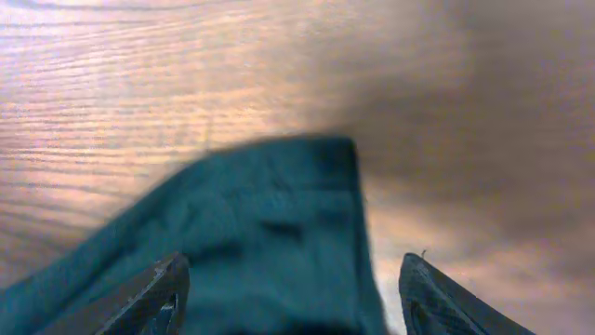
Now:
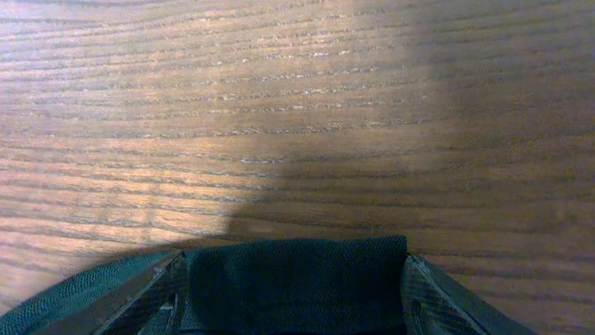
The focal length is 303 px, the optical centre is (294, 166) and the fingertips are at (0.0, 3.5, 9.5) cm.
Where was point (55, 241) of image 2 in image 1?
[150, 159]
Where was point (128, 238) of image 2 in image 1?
[195, 152]
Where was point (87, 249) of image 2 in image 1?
[172, 161]
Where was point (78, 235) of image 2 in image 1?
[164, 154]
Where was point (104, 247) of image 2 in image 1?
[182, 159]
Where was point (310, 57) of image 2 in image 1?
[296, 36]
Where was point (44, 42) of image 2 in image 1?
[119, 37]
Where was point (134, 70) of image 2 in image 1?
[186, 51]
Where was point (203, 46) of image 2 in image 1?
[229, 33]
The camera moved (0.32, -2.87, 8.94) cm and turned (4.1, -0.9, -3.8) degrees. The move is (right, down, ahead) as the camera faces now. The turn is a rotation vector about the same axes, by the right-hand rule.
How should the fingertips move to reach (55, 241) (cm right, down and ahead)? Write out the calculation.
Match in image 1: (150, 159)
Lens distortion: small
Corrected for the turn = (150, 159) rotated by (-4.1, 0.9, 3.8) degrees = (156, 171)
Disparity in x = 156 - 55 = 101 px
Pixels from centre = 156 - 294 = -138 px
Depth = (focal length * move right - pixels from centre * move ahead) / disparity = (303 * 0.32 - (-138) * 8.94) / 101 = (96.96 - (-1233.72)) / 101 = 1330.68 / 101 = 13.2 cm
Right of the camera ≈ -10.6 cm
Down from the camera ≈ 3.3 cm
Offset = (right, down, depth) - fingertips = (-10.6, 3.3, 13.2) - (0.0, 3.5, 9.5) = (-10.6, -0.2, 3.7) cm
If I closed now, would that point be between the fingertips? no
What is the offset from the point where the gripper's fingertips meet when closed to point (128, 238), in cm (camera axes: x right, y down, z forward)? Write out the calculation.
Match in image 1: (195, 152)
Lens distortion: small
Corrected for the turn = (195, 152) rotated by (-4.1, 0.9, 3.8) degrees = (201, 167)
Disparity in x = 201 - 128 = 73 px
Pixels from centre = 201 - 294 = -93 px
Depth = (focal length * move right - pixels from centre * move ahead) / disparity = (303 * 0.32 - (-93) * 8.94) / 73 = (96.96 - (-831.42)) / 73 = 928.38 / 73 = 12.7 cm
Right of the camera = (x - centre x) * depth / focal length = (128 - 294) * 12.7 / 303 = -7.0 cm
Down from the camera = (y - centre y) * depth / focal length = (238 - 166) * 12.7 / 303 = 3.0 cm
Offset = (right, down, depth) - fingertips = (-7.0, 3.0, 12.7) - (0.0, 3.5, 9.5) = (-7.0, -0.5, 3.2) cm
If I closed now, would that point be between the fingertips? no
